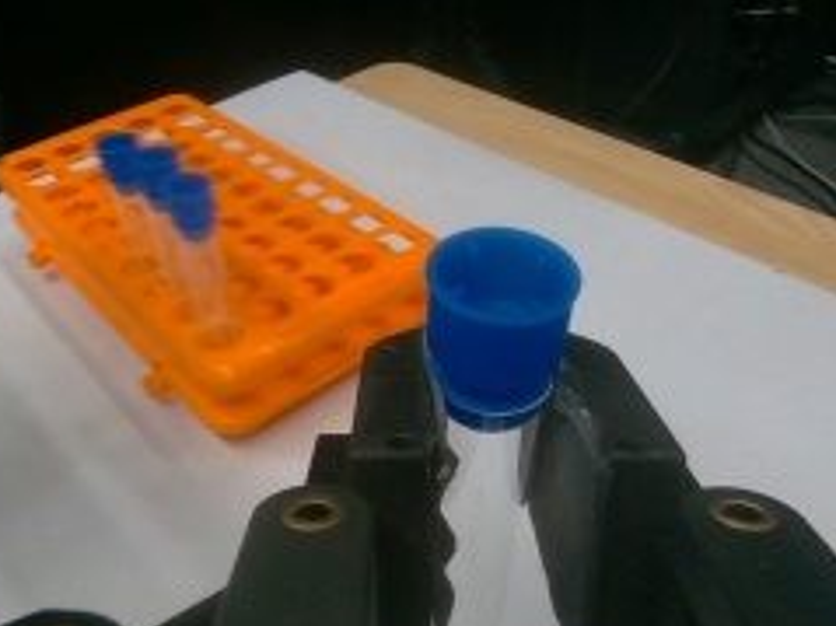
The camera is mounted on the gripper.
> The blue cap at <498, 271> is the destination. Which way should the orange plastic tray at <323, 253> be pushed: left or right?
Right
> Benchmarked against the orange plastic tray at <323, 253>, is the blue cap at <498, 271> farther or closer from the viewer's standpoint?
Closer
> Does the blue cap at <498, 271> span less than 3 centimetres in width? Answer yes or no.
Yes
